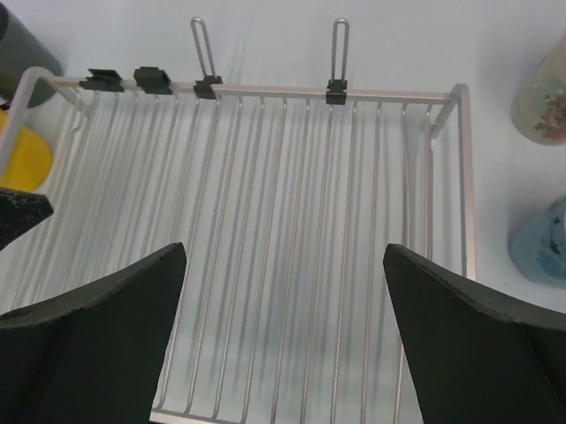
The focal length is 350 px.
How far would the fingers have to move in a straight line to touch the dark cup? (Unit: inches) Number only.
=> 16.8
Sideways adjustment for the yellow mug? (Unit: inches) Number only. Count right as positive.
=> -11.3
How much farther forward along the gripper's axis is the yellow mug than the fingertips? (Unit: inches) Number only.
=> 8.0
